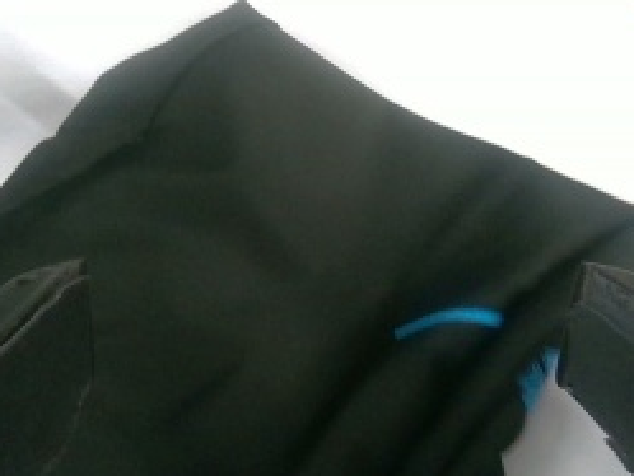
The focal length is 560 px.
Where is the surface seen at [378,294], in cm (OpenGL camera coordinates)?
(1.9, -1.8, -17.6)

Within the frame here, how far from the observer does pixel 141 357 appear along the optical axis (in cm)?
16.5

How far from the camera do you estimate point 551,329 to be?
0.167 meters

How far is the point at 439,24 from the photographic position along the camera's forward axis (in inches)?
11.90

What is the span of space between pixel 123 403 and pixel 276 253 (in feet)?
0.223

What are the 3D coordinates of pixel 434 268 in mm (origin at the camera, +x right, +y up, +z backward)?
(37, -10, -182)

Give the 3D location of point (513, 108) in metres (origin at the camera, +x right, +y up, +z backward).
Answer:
(0.085, 0.057, -0.254)

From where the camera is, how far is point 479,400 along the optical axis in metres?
0.155

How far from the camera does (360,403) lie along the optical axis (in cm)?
15.6

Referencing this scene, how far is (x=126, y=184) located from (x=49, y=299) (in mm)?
141

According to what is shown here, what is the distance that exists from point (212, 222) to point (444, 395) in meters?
0.097

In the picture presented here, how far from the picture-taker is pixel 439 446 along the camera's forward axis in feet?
0.486

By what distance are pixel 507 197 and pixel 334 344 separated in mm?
81

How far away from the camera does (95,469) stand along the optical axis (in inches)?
5.77

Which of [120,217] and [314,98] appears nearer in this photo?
[120,217]

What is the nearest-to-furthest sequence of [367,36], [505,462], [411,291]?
[505,462]
[411,291]
[367,36]

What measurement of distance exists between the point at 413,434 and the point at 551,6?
25.3 cm

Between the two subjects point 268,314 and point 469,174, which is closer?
point 268,314

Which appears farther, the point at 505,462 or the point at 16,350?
the point at 505,462

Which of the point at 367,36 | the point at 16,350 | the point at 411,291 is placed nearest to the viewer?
the point at 16,350

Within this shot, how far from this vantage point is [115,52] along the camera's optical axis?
30.9 centimetres

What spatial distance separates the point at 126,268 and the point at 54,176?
5.6 cm

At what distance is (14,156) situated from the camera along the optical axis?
0.252 m
